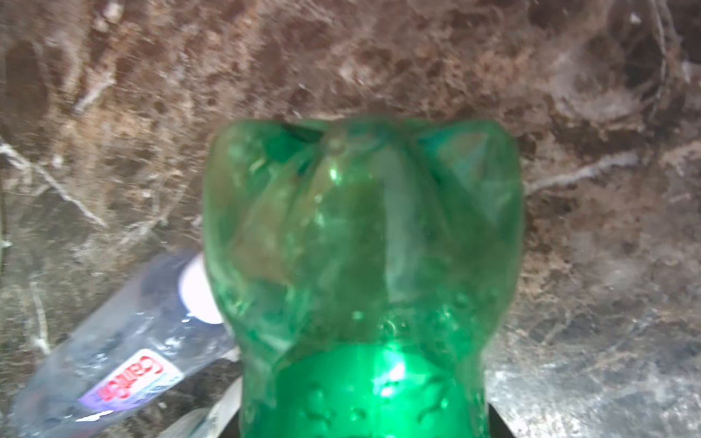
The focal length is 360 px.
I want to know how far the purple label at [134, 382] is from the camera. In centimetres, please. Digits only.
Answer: 17.1
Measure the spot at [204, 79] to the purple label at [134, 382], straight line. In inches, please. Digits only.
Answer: 5.7
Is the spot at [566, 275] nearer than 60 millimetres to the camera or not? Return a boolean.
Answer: False
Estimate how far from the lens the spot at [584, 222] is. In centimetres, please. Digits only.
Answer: 13.1
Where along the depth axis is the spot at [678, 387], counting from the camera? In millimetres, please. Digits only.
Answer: 125
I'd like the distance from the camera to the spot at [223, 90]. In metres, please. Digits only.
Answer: 0.194
